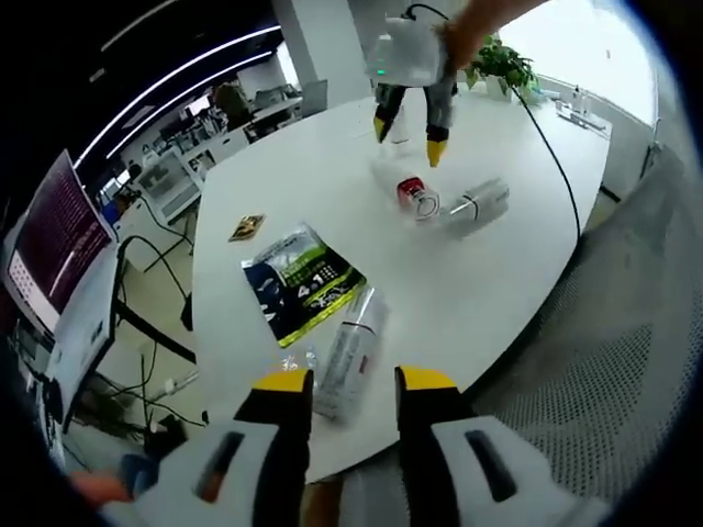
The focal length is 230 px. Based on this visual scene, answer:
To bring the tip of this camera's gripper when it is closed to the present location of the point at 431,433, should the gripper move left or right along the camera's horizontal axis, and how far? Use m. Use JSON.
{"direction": "right", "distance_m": 0.028}

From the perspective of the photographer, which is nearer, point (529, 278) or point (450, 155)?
point (529, 278)

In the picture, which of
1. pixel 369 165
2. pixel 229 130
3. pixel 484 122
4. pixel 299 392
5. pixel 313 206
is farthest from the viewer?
pixel 229 130

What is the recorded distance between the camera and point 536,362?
14.8 centimetres

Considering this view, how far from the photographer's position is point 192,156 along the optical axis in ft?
5.568

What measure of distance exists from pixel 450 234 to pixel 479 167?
0.650 ft

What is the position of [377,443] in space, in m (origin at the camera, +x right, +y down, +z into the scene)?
(0.018, 0.145, 0.146)

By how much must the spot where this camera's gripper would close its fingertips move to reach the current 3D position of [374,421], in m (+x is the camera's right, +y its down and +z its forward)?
(0.018, 0.080, 0.035)

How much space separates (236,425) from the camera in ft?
0.190

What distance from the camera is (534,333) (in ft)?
0.547

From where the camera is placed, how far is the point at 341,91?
234.8cm

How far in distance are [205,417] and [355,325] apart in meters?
0.716

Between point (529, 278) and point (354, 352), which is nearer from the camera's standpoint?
point (354, 352)

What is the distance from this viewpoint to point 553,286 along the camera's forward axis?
0.608 ft

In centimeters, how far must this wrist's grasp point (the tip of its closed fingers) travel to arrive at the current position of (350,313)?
8.1

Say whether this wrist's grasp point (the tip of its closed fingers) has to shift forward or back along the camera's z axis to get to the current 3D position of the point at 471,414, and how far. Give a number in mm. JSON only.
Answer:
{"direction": "back", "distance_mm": 58}

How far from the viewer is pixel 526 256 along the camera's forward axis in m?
0.219

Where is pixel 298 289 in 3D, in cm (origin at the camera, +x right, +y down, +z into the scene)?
(-6.7, 3.0, 26.6)

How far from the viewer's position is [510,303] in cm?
19.2

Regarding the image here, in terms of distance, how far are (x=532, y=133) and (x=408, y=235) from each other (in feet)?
1.911

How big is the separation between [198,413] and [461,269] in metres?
1.408

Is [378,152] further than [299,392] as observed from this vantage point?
Yes

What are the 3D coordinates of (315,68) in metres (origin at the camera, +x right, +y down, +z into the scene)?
(-0.477, -2.339, 2.012)

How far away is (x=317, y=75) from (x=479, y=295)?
9.942ft

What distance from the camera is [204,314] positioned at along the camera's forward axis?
0.280 metres

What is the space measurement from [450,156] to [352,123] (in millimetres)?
444

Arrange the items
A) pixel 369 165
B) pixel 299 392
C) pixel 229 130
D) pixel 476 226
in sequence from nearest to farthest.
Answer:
pixel 299 392
pixel 476 226
pixel 369 165
pixel 229 130
